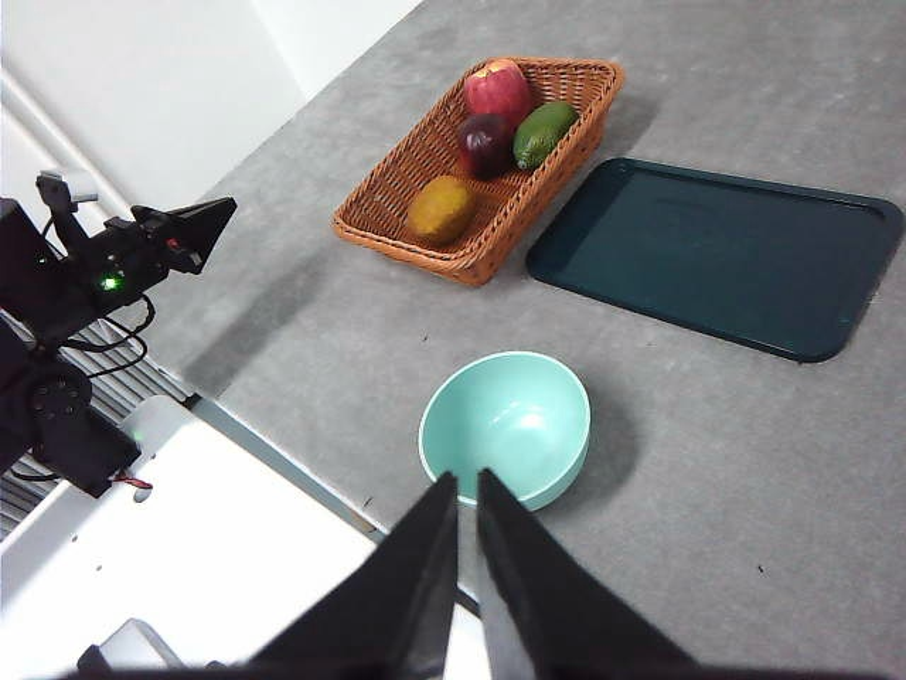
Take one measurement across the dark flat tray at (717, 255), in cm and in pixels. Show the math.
Physical span: about 26.9 cm
Opposite edges: (569, 199), (875, 291)
Span in the image = sqrt((875 - 569)^2 + (291 - 199)^2) = 320 px
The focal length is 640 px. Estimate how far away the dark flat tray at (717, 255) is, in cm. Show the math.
Distance = focal length * physical span / span in the image = 640 * 26.9 / 320 = 53.8 cm
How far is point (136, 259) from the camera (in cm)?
52.7
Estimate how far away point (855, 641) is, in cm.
33.8
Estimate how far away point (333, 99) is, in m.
0.923
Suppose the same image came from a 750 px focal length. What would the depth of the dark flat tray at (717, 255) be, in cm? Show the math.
Distance = focal length * physical span / span in the image = 750 * 26.9 / 320 = 63.0 cm
